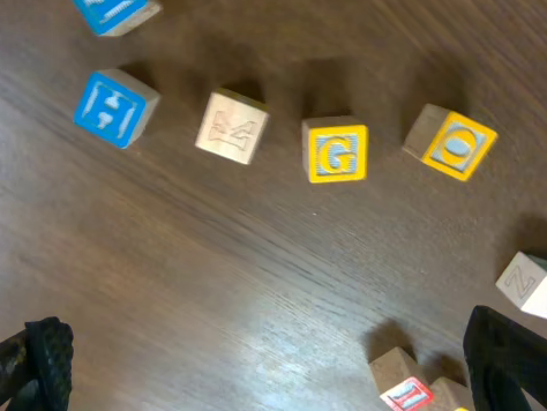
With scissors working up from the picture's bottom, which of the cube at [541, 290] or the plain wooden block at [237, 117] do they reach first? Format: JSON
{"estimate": "the cube"}
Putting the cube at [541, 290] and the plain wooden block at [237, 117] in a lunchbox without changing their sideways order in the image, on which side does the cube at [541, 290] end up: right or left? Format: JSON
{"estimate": "right"}
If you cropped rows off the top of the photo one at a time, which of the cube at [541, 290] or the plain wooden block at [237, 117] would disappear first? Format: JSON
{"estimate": "the plain wooden block"}
